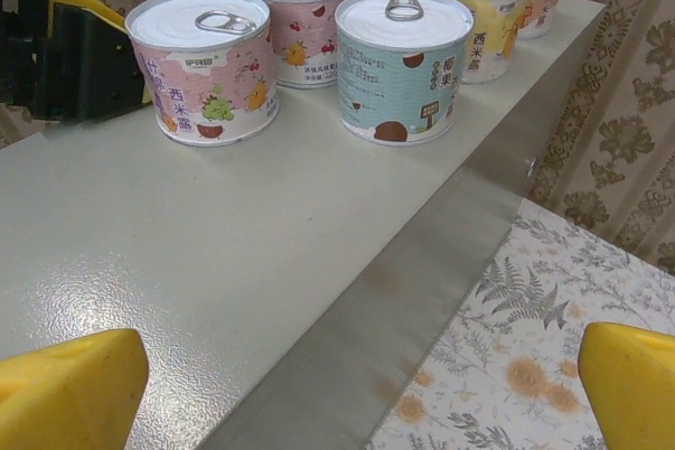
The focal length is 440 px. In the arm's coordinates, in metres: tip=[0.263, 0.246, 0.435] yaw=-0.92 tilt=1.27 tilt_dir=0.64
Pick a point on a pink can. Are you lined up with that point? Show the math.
Pink can: pixel (204, 64)
Spot straight below the gripper: below the picture
Offset right in the picture ≈ -0.075 m
Offset up in the picture ≈ 0.155 m
Picture right, in the arm's axes = (cos(yaw), sin(yaw)) = (cos(-0.92), sin(-0.92)) = (0.606, -0.796)
Picture up, in the arm's axes = (-sin(yaw), cos(yaw)) = (0.796, 0.606)
Move = offset right · picture right + offset up · picture up = -0.075 · (0.606, -0.796) + 0.155 · (0.796, 0.606) = (0.078, 0.154) m
Goal = tip + move = (0.263, 0.246) + (0.078, 0.154) = (0.341, 0.400) m
Length of the move = √(0.078² + 0.154²) = 0.173 m
Lined up (within 0.02 m)? 0.173 ≥ 0.02, so no
